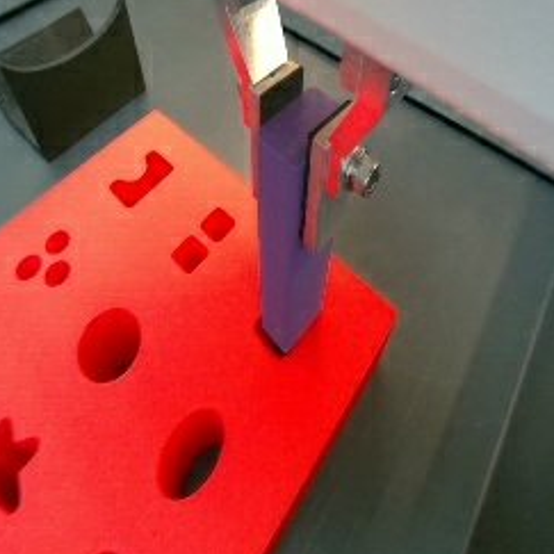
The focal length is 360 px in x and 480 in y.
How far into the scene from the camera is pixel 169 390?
0.19m

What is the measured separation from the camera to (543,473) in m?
0.19

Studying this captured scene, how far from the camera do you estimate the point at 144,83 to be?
1.303 feet

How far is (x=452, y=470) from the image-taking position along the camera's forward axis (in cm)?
22.0

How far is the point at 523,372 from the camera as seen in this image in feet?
0.81

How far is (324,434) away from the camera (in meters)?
0.18

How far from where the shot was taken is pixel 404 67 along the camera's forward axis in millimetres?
68

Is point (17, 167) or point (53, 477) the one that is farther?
point (17, 167)

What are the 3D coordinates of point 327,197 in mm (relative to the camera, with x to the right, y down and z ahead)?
(17, -20, 122)

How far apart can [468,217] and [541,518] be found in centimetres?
19.2

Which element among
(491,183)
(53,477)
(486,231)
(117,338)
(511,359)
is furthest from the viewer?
(491,183)

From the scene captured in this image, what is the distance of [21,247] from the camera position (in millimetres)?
231

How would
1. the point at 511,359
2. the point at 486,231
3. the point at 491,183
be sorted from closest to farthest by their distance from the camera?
the point at 511,359, the point at 486,231, the point at 491,183

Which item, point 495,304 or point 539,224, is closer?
point 495,304

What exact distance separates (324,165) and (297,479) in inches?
4.55

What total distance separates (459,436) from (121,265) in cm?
23.1

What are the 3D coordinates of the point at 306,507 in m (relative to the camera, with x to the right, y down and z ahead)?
(0.018, 0.102, 0.211)

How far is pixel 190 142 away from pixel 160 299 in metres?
0.11

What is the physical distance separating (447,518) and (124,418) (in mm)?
188

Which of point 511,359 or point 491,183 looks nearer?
point 511,359

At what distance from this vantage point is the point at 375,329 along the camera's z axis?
0.21 metres

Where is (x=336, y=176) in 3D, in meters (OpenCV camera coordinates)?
(0.018, -0.023, 0.109)

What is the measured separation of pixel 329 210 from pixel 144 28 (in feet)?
1.42
